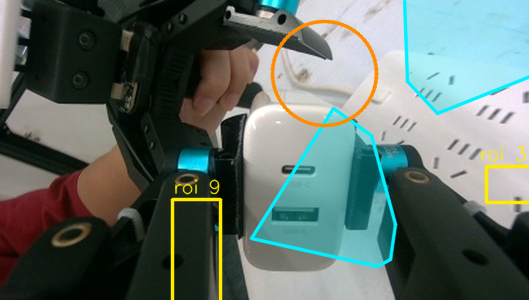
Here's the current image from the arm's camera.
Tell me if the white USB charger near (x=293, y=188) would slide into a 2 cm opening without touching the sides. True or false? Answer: false
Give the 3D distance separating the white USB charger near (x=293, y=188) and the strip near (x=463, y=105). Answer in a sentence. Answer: I'd say 14.2 cm.
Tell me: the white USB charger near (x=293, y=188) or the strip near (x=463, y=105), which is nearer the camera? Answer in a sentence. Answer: That would be the white USB charger.
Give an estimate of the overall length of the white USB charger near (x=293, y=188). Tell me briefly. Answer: around 5.9 cm
